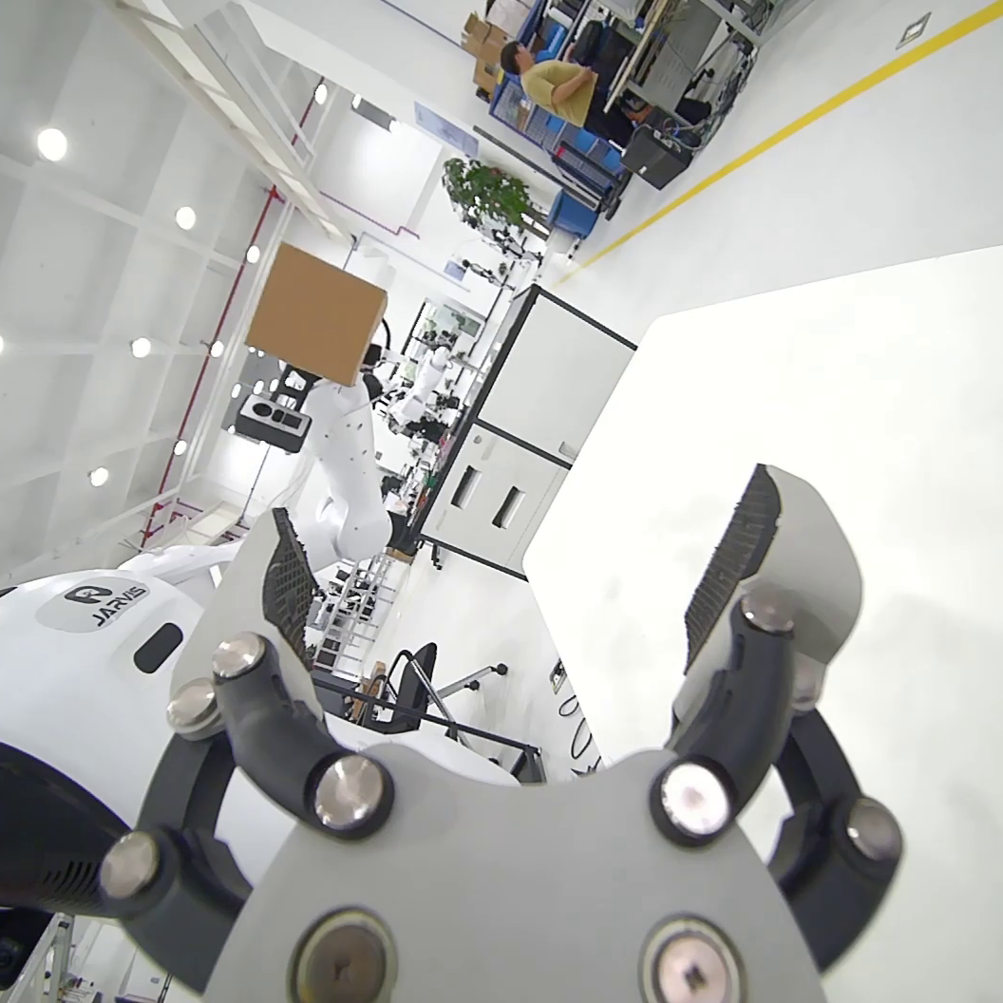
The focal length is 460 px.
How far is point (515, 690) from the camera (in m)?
2.21
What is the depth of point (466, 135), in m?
4.66
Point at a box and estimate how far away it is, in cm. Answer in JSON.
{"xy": [316, 318], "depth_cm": 34.4}
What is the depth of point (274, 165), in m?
4.84
